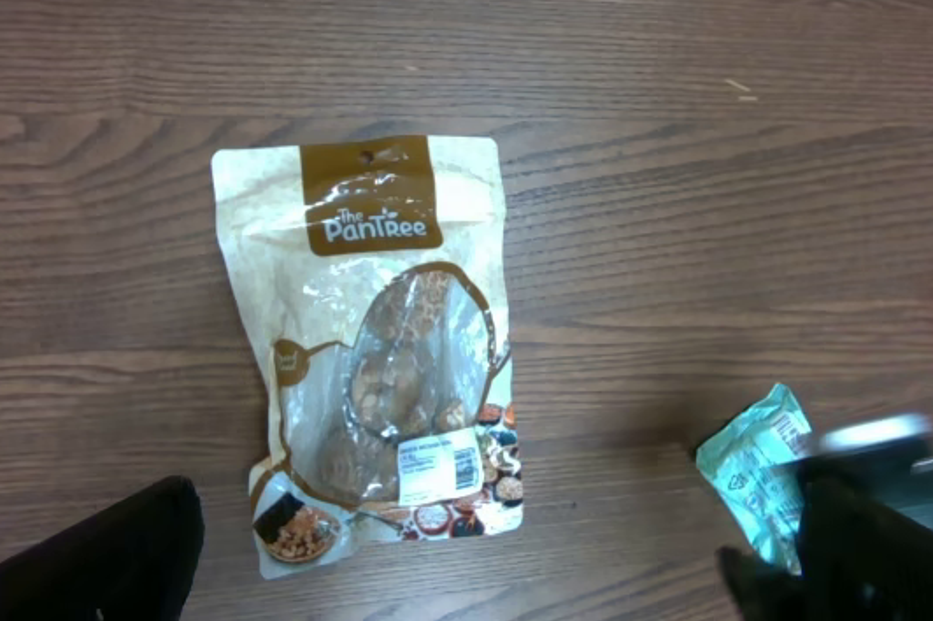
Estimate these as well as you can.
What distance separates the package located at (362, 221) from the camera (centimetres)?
29.6

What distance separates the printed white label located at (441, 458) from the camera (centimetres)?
31.5

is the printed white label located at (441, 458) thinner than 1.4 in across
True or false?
False

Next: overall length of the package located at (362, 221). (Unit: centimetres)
21.7

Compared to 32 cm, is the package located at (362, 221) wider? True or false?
False

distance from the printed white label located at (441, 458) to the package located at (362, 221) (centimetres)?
13.5

